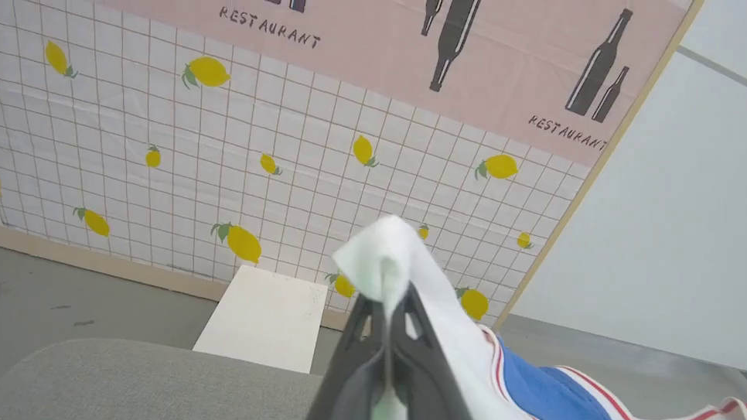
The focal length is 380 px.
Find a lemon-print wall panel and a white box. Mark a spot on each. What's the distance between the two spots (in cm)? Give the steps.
Lemon-print wall panel: pixel (189, 155), depth ≈ 75.7 cm
White box: pixel (262, 317), depth ≈ 79.7 cm
Gap across the image ≈ 36.1 cm
Depth gap = 79.7 - 75.7 = 4.0 cm
Total distance = √(gap across the image² + depth gap²) = √(36.1² + 4.0²) = 36.3 cm
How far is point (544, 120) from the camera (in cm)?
71.7
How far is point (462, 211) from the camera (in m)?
0.824
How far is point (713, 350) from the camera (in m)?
1.323
